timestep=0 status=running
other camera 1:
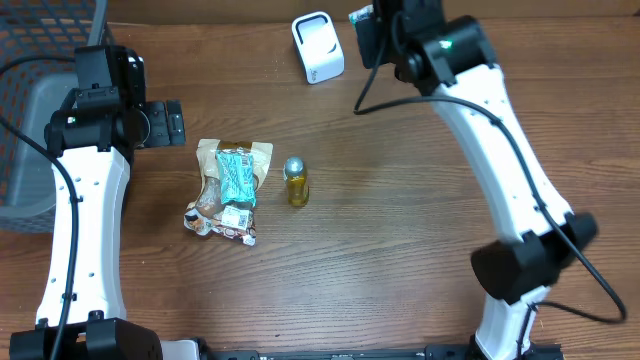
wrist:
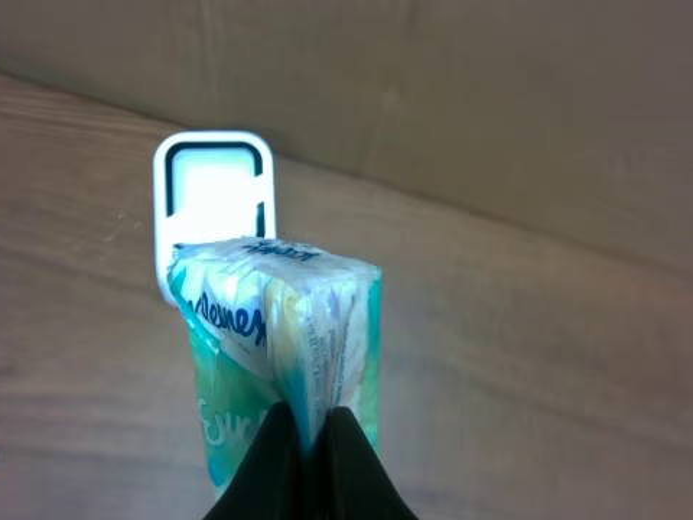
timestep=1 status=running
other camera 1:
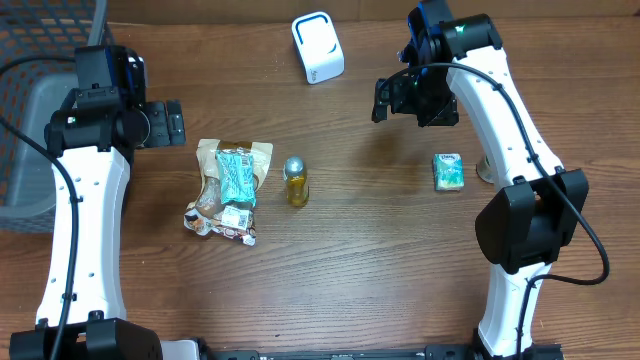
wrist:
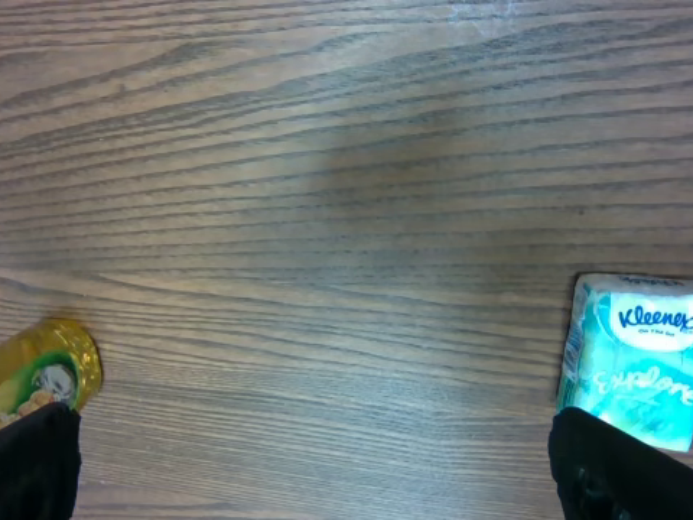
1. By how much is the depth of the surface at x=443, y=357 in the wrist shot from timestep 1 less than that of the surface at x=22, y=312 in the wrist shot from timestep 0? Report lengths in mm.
115 mm
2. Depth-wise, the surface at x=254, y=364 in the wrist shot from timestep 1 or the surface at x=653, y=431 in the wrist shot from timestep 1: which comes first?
the surface at x=653, y=431 in the wrist shot from timestep 1
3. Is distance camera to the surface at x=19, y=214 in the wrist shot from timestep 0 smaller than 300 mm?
no
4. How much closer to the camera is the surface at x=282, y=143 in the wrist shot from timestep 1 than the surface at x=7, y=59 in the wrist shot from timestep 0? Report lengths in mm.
205 mm
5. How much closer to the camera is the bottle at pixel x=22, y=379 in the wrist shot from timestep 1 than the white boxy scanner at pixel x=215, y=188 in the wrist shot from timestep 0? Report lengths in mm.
113 mm
